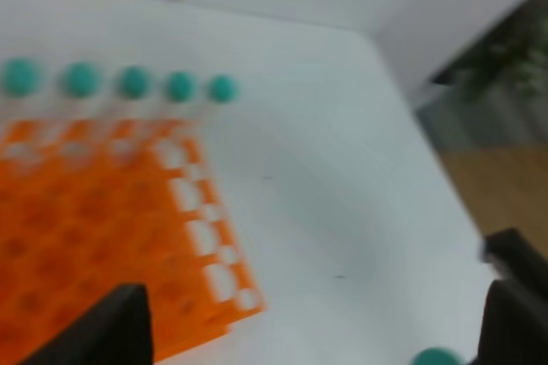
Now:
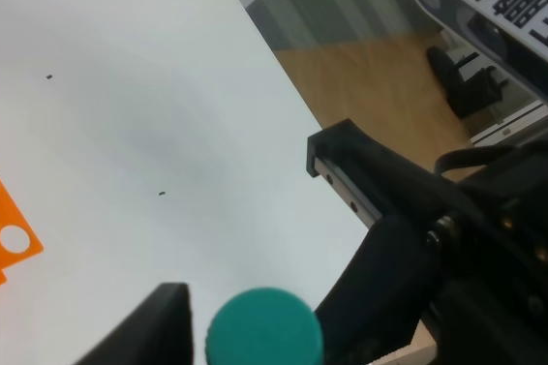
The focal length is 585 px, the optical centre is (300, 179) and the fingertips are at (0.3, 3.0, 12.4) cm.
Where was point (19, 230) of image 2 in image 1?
[252, 292]
